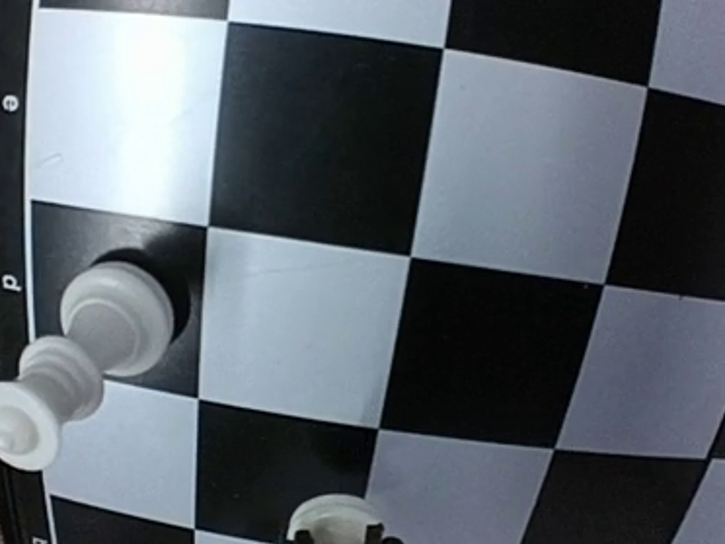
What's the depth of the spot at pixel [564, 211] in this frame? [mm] 98 millimeters.
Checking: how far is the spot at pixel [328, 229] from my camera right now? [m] 0.100 meters.
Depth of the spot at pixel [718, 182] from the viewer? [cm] 9.5 centimeters.
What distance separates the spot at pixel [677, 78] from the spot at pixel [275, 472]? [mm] 94 millimeters.
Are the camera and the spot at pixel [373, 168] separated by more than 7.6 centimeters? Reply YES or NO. YES.
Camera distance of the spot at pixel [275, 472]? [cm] 11.7 centimeters.
